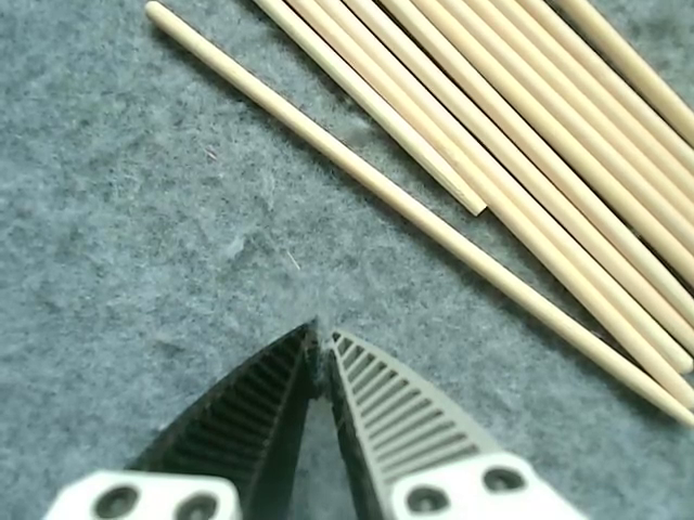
What's the distance to the single stick at 412,211 from the camera position (m)? Answer: 0.133
distance camera the spot at 558,35
I need it in m. Answer: 0.141
If you measured straight from the spot at 503,308 to the single stick at 412,211 with a ruler, what would you get (m)? Answer: 0.036
the depth at the spot at 574,485 (m)? Answer: 0.129
